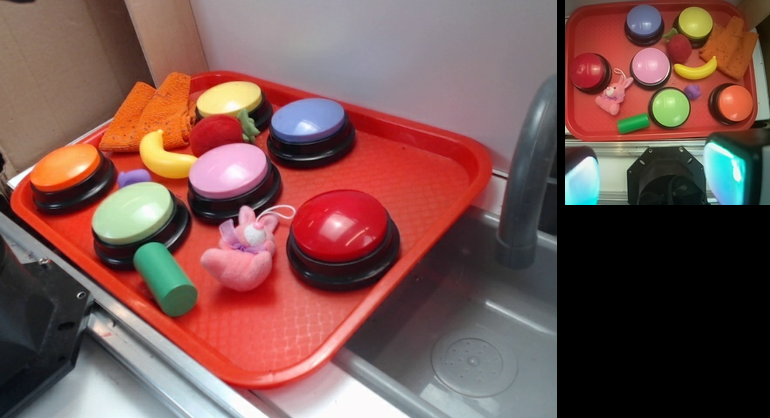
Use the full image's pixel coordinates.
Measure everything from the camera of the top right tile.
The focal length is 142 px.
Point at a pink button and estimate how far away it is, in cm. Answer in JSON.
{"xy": [650, 66], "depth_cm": 27.3}
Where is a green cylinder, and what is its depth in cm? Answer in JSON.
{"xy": [634, 123], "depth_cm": 27.4}
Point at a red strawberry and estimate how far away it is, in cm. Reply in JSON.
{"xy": [678, 48], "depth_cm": 27.1}
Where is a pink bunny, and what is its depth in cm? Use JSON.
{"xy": [611, 96], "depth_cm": 27.1}
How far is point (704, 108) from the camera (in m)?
0.301
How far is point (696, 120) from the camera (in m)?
0.298
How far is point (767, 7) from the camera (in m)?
0.247
